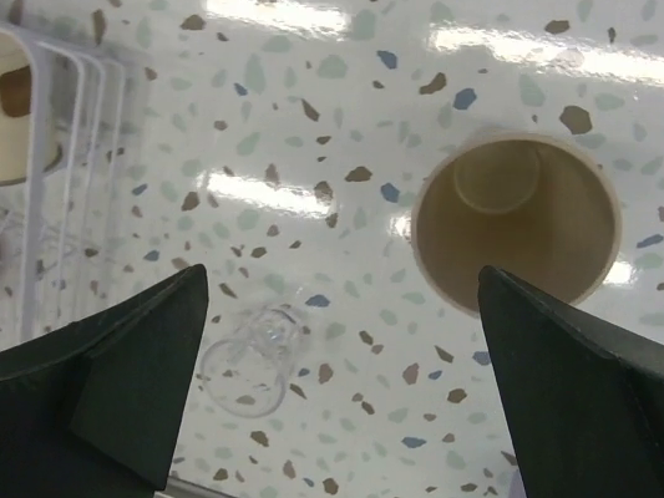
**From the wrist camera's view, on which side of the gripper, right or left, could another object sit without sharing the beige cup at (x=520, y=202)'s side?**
left

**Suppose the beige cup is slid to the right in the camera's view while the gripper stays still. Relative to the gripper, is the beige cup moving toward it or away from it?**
away from it

